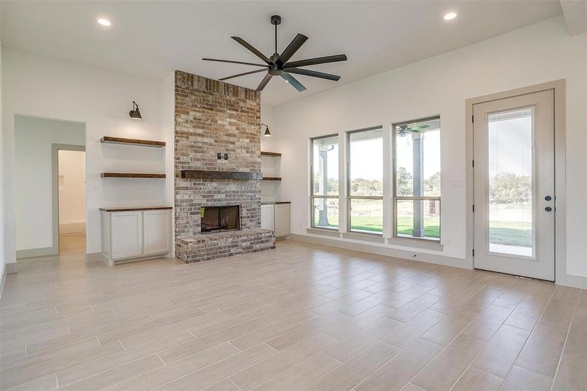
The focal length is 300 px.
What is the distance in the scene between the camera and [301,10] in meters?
3.54

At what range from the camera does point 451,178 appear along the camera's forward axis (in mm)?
4641

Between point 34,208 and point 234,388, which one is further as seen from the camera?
point 34,208

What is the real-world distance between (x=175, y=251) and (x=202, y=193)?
115cm

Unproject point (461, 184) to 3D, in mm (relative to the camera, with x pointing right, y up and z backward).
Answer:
(2501, 170, -4527)

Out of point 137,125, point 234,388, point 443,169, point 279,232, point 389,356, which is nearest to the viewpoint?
point 234,388

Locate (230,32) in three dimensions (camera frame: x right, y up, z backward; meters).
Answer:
(-0.84, 2.17, -4.05)

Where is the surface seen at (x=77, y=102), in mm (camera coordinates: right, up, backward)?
(-3577, 1540, -5047)

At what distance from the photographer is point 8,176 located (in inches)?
173

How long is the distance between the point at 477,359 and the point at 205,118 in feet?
17.4

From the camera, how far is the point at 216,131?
5879 mm

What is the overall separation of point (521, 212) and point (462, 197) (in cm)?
74

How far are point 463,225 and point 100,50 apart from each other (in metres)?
5.99

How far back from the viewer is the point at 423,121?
5086 mm

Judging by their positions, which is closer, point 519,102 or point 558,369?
point 558,369

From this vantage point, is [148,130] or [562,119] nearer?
[562,119]

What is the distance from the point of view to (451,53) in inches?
181

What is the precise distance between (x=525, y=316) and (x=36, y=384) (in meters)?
3.81

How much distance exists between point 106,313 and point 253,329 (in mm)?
1503

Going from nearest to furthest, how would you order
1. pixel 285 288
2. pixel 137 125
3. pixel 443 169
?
pixel 285 288 → pixel 443 169 → pixel 137 125

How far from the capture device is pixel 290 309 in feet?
9.81

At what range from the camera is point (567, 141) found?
3629 mm

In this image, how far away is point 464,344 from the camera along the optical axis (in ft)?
7.53
